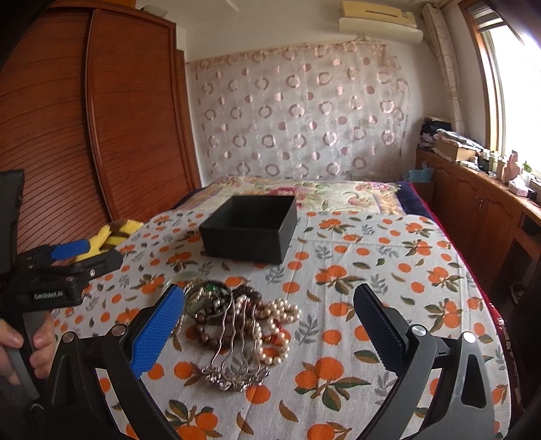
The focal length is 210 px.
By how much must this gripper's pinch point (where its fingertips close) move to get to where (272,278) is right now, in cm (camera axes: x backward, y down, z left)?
(-14.4, 3.0, -0.2)

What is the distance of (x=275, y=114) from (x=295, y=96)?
0.291 meters

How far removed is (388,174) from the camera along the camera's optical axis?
1.890 metres

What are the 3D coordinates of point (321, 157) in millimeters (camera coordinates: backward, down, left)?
(-2046, -739, -542)

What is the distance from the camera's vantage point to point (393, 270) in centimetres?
25.0

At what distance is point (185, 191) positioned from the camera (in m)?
1.395

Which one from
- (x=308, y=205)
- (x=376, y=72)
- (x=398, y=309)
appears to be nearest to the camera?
(x=398, y=309)

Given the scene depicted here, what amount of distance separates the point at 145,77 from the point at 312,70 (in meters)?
1.547

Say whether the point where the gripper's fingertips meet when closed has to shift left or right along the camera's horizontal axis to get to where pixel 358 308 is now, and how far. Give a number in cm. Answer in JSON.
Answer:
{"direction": "right", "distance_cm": 4.7}

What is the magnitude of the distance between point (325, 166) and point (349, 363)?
2.142m

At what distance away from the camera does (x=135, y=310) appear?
0.229 meters

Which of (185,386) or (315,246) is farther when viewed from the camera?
(315,246)

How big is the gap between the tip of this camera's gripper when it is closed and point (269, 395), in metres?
0.108

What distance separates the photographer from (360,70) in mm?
1464

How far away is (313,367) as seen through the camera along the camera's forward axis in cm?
15.7

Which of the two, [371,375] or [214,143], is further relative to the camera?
[214,143]

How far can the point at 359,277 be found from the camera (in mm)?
252

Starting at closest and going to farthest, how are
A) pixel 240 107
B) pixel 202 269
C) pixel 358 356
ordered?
pixel 358 356 → pixel 202 269 → pixel 240 107

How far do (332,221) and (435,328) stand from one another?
270 mm

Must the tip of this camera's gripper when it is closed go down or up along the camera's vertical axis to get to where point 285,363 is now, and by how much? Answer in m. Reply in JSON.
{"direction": "down", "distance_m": 0.090}

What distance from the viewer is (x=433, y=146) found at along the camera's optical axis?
139.9 cm

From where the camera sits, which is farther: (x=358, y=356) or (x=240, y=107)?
(x=240, y=107)

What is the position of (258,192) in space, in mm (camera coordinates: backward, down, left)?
(-1372, -236, 71)

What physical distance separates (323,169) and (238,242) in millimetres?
2018

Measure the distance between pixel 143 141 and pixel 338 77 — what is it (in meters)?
1.817

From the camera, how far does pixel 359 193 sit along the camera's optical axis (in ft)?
3.924

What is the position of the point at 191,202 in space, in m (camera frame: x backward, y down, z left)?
(-1.175, -0.151, 0.464)
